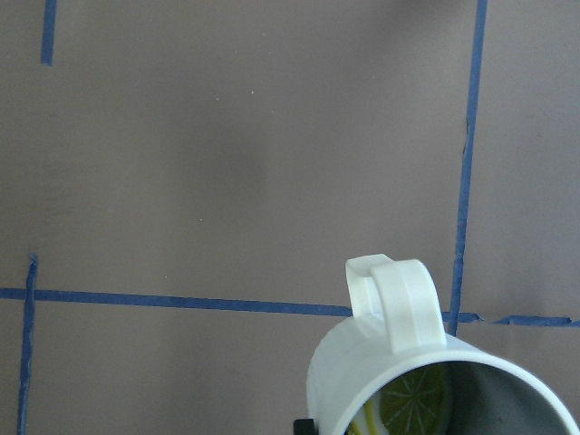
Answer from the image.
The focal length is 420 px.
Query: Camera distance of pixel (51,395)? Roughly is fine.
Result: 0.39 m
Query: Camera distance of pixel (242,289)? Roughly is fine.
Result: 0.40 m
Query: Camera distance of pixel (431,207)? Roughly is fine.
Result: 0.41 m
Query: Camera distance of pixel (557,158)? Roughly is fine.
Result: 0.42 m
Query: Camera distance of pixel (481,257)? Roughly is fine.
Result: 0.42 m
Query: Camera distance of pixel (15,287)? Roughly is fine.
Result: 0.38 m
